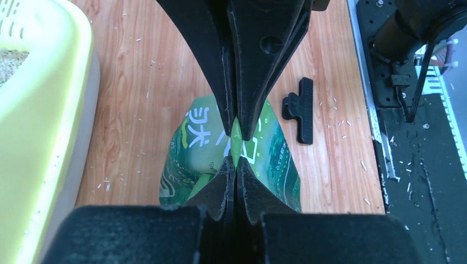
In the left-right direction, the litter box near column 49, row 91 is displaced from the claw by 17.5 centimetres to the left.
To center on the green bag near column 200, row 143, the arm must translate left.
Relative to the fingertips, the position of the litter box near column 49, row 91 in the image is higher.
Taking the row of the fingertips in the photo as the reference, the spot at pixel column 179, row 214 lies below it.
